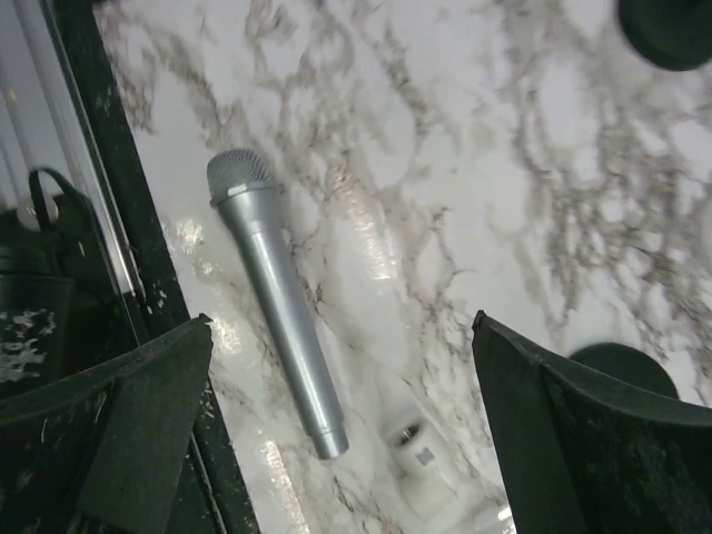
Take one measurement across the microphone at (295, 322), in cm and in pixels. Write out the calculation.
Real size ≈ 23.2 cm
Edge pixels: (225, 152), (348, 448)
Size in the image = √((348 - 225)² + (448 - 152)²) = 321 px
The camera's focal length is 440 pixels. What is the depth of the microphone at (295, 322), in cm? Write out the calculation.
Distance = focal length · real size / size in the image = 440 · 23.2 / 321 = 31.8 cm
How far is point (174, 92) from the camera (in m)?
0.352
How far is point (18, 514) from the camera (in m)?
0.067
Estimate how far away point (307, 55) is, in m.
0.361
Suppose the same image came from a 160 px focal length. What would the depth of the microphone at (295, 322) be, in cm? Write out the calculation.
Distance = focal length · real size / size in the image = 160 · 23.2 / 321 = 11.6 cm
